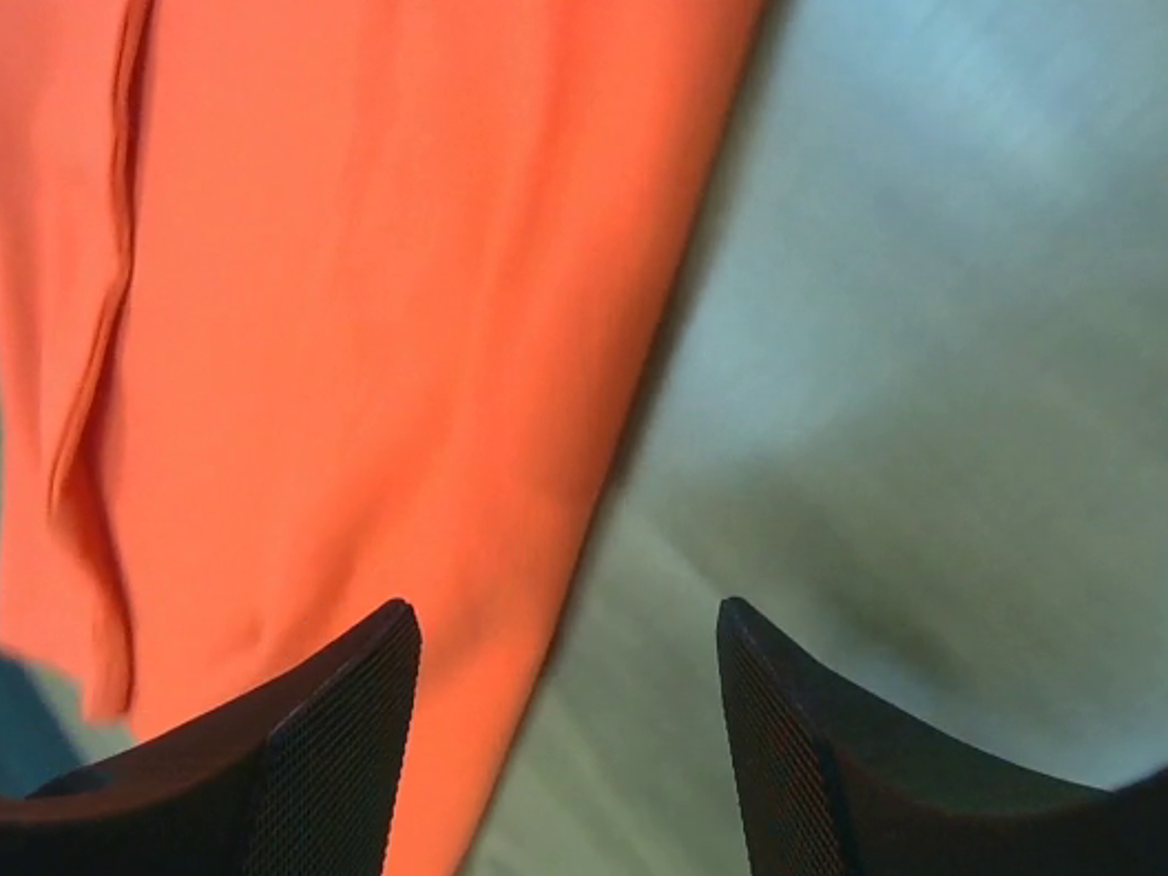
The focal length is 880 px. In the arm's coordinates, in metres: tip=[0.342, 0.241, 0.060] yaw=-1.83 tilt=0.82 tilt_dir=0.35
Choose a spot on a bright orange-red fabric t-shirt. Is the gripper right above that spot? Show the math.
Bright orange-red fabric t-shirt: at (332, 233)
Spot straight below the gripper: (674, 558)
Error right in the picture ~ -0.089 m
Error up in the picture ~ 0.070 m
Picture right, in the arm's axes = (cos(yaw), sin(yaw)) = (cos(-1.83), sin(-1.83)) = (-0.256, -0.967)
Picture up, in the arm's axes = (-sin(yaw), cos(yaw)) = (0.967, -0.256)
Move = error right * picture right + error up * picture up = -0.089 * (-0.256, -0.967) + 0.070 * (0.967, -0.256) = (0.090, 0.068) m
Target = tip + move = (0.342, 0.241) + (0.090, 0.068) = (0.432, 0.309) m
Distance to move = sqrt(0.090**2 + 0.068**2) = 0.113 m
Lined up (within 0.02 m)? 0.113 >= 0.02, so no
